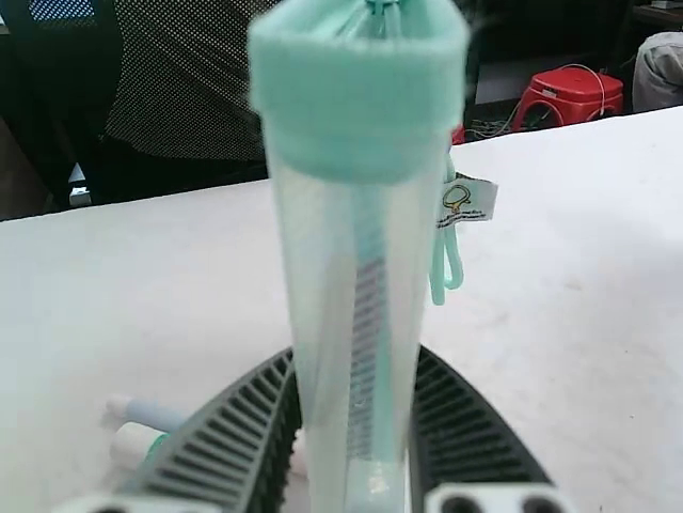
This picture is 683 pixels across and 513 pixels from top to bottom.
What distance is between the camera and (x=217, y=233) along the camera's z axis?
16.08 inches

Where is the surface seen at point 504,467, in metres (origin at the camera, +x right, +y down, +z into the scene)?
(0.027, 0.035, 0.080)

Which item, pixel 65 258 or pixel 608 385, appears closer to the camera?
pixel 608 385

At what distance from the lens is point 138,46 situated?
0.504 meters

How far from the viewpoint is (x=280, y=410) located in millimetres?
100

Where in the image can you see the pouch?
(358, 213)

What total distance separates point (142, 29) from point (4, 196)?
78.7cm

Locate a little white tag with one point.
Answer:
[470, 199]

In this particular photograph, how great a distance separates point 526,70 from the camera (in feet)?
6.506

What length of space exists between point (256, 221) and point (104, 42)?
0.875 feet

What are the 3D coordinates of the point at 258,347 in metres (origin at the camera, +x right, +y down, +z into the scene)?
(-0.052, 0.057, 0.302)

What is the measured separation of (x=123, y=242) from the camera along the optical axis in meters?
0.406

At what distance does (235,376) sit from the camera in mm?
285

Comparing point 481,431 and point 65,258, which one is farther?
point 65,258

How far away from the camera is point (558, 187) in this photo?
446mm

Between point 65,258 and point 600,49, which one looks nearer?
point 65,258

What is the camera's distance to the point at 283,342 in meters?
0.305

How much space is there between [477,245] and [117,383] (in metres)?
0.270

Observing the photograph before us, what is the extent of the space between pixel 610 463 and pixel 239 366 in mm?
203
